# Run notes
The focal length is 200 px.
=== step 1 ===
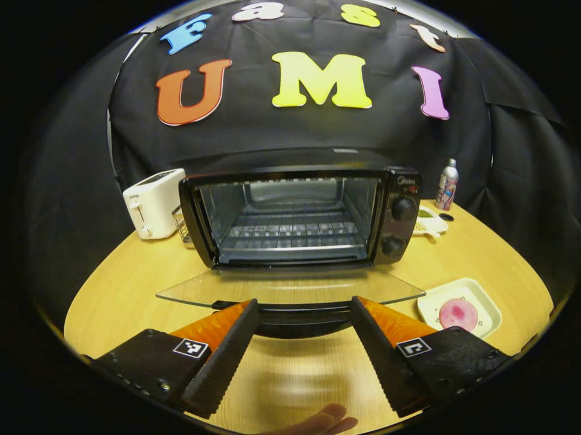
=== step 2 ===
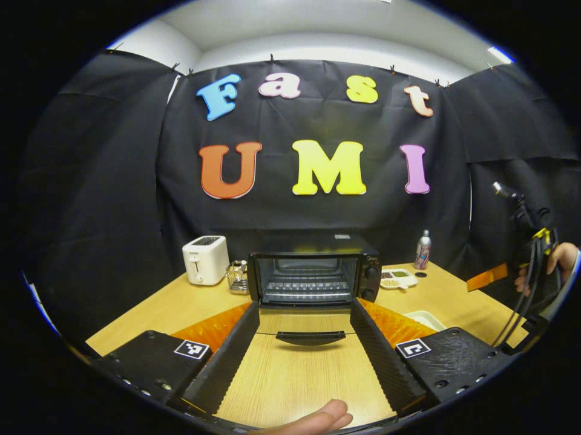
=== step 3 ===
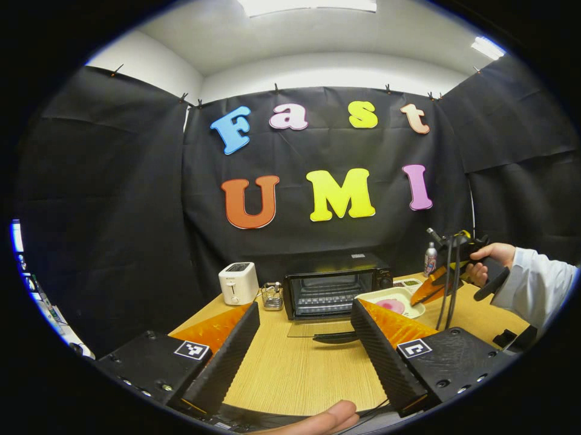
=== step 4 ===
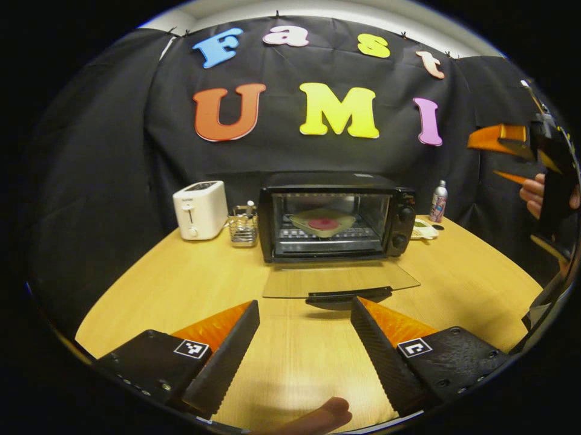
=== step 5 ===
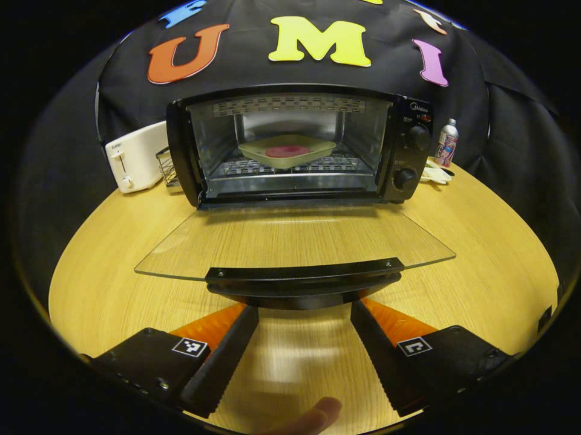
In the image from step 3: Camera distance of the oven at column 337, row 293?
Approx. 64.6 centimeters
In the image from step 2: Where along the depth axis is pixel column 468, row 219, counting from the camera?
Approx. 76.7 centimeters
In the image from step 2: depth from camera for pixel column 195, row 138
Approx. 80.6 centimeters
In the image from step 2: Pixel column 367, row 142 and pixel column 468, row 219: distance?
Approx. 78.4 centimeters
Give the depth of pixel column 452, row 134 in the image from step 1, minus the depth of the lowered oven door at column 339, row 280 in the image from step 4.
14.4 centimeters
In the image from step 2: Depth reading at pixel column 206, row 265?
Approx. 59.1 centimeters
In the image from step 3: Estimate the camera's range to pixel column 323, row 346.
Approx. 40.0 centimeters
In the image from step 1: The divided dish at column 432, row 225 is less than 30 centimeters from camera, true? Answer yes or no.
No
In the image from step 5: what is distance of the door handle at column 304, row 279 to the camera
Approx. 10.4 centimeters
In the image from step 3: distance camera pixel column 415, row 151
Approx. 91.1 centimeters
